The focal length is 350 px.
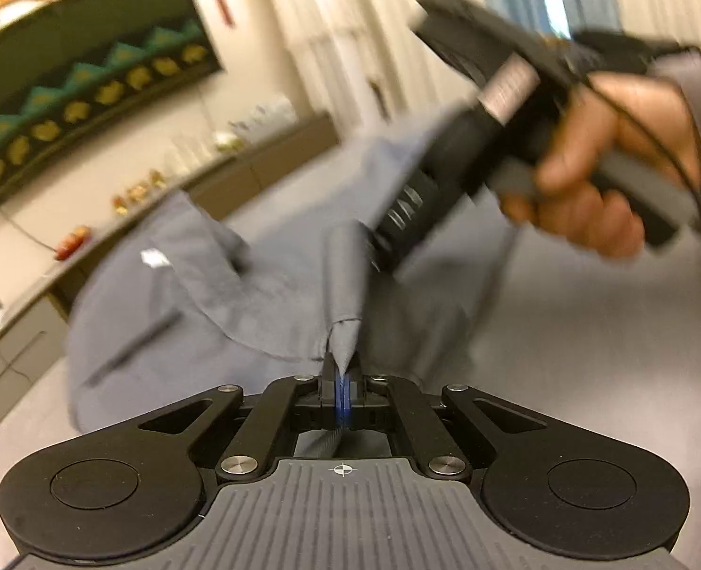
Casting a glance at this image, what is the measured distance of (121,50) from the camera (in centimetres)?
115.6

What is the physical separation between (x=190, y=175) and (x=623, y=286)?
1676 mm

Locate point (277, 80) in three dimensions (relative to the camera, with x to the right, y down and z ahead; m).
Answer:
(-0.475, -1.337, 1.975)

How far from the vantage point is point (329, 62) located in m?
1.754

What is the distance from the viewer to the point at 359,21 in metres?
1.731

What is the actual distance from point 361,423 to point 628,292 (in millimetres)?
211

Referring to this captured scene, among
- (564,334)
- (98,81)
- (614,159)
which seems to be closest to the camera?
(614,159)

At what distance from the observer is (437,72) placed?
1.803 meters

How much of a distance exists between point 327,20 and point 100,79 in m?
1.275

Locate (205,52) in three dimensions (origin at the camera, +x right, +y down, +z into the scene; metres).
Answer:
(-0.791, -1.274, 1.492)

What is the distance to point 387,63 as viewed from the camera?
6.336ft

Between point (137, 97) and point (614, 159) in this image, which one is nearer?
point (614, 159)

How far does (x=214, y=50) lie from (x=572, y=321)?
6.834 feet

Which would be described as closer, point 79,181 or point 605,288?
point 605,288

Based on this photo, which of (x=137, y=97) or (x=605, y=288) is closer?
(x=605, y=288)

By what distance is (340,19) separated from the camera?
164.1 centimetres

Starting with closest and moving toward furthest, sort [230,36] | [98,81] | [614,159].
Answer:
1. [614,159]
2. [98,81]
3. [230,36]

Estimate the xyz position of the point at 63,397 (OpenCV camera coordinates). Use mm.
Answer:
(-392, 155, 341)

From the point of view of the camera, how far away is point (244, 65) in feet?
5.859

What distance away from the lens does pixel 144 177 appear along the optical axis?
1.567 m

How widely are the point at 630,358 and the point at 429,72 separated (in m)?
2.176

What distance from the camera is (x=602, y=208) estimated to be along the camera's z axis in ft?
0.450

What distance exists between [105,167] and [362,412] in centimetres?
191.5
